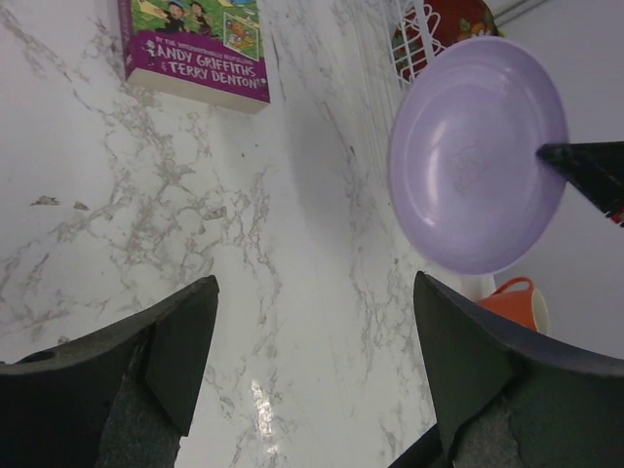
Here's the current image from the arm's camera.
In camera coordinates, the purple book at (x=190, y=44) has a depth of thirteen inches.
Point (x=16, y=209) lies at roughly nine inches from the camera.
Seen from the camera, the orange cup at (x=512, y=301) lies at a depth of twenty-five inches.
